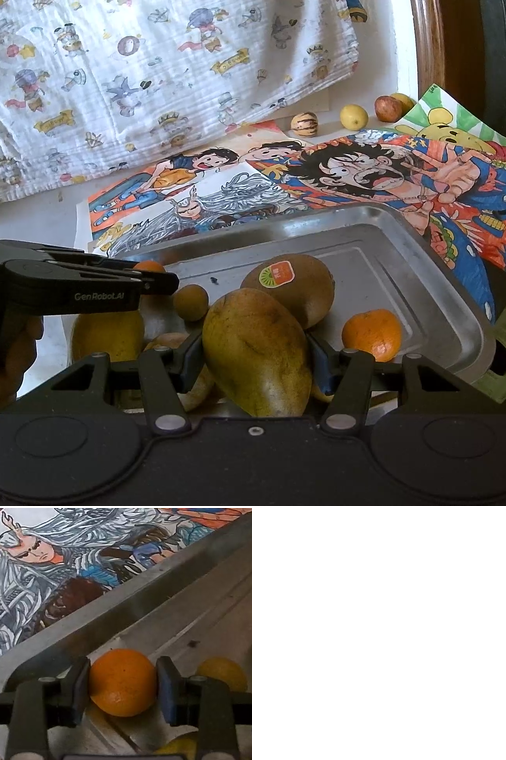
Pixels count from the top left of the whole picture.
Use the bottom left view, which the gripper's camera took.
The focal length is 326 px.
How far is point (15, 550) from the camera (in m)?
0.245
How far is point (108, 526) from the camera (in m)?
0.277
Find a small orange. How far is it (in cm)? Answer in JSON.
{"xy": [122, 688], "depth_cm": 13.4}
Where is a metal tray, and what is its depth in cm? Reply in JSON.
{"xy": [208, 555], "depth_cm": 24.1}
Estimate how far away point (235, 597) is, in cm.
22.4
